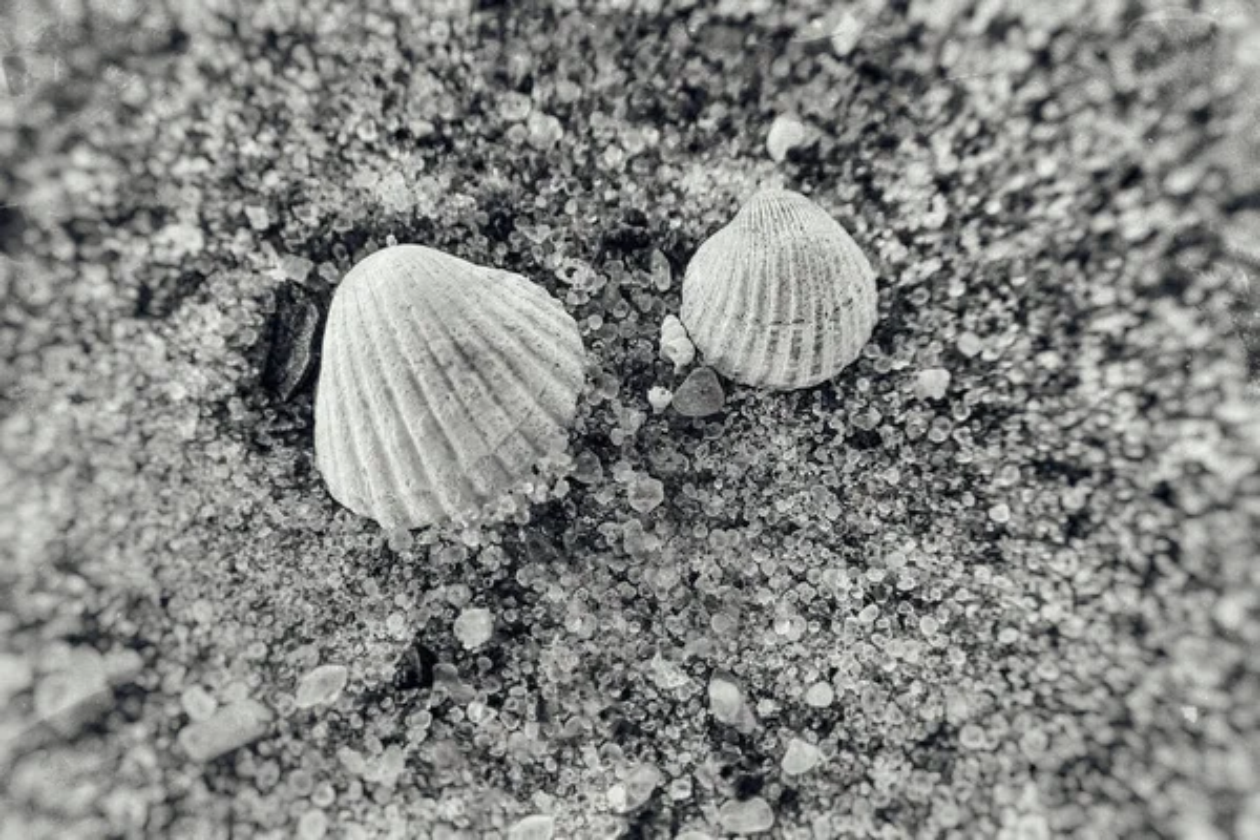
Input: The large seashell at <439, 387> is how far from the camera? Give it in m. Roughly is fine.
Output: 0.06 m
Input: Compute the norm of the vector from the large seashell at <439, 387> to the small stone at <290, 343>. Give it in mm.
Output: 10 mm
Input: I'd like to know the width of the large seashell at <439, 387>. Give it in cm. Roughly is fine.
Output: 2 cm
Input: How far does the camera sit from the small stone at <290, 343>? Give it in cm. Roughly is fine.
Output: 6 cm
